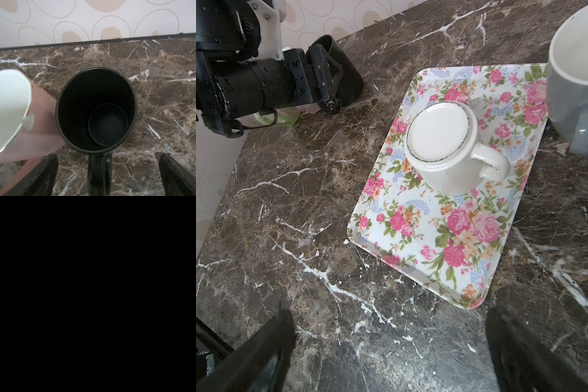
Which way, and how far, should the hand shift sideways to be centered on the upright pink mug at x=3, y=119? Give it in inches.
Left 5.1 in.

In the wrist-mounted camera's picture, how far above or below the tool's aim does the upright pink mug at x=3, y=119 appear? Give it in inches.
Up 0.2 in.

Forward distance along the gripper's pointing direction, fingertips to the upright pink mug at x=3, y=119? Give it in inches.
2.0 in.

